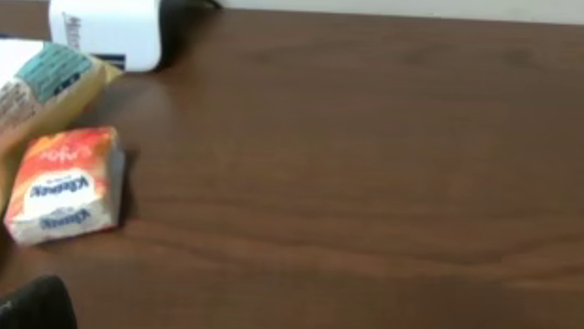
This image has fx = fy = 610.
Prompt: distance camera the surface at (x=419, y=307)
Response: 30.2cm

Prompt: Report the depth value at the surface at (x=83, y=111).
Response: 46.9cm

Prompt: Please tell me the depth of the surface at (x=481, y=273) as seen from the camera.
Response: 31.7cm

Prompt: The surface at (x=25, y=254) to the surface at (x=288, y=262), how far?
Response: 14.2cm

